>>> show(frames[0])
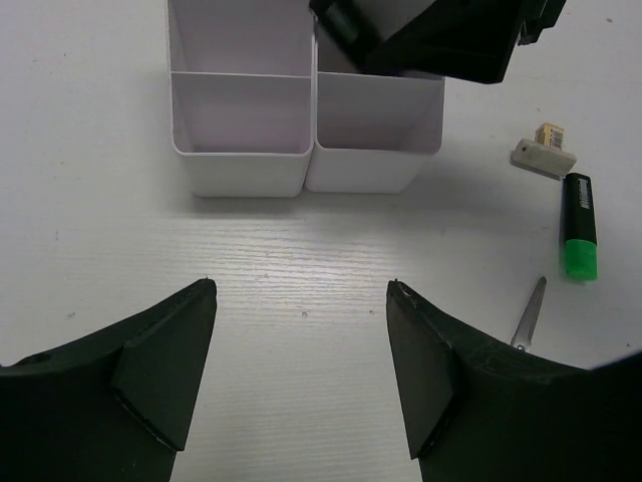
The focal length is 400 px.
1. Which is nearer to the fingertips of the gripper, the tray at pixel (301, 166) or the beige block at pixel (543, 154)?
tray
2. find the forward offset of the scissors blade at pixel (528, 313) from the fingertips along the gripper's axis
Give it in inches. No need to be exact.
3
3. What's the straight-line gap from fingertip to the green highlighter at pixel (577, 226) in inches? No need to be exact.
13
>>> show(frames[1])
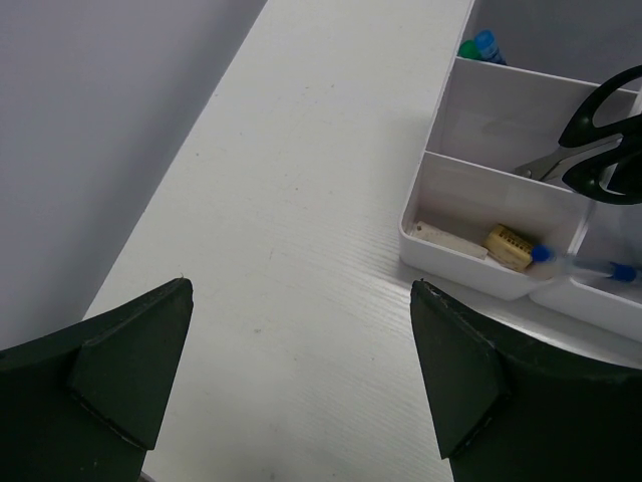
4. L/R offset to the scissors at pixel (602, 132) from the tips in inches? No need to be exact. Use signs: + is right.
6
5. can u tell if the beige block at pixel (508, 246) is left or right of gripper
right
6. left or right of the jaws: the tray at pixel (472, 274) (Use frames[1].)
right
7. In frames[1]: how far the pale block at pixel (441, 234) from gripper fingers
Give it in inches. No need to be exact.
7
